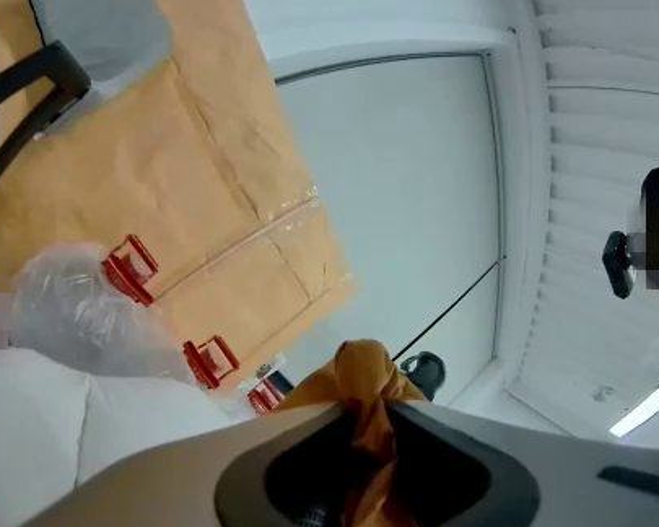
Prompt: Estimate the camera's range to pixel (373, 186). (Unit: feet)
Response: 3.8

Prompt: Out of pixel (542, 418) and pixel (542, 137), which one is the farther away?
Response: pixel (542, 418)

Prompt: I wonder if pixel (567, 317) is further away from the camera than pixel (215, 365). Yes or no?
Response: yes

Prompt: Tell me how far into the scene pixel (573, 314) sits, measured from the camera. (Unit: feet)
Response: 5.8

Prompt: How far into the scene is pixel (243, 189), counting from the camera? (Unit: feet)
Response: 2.2

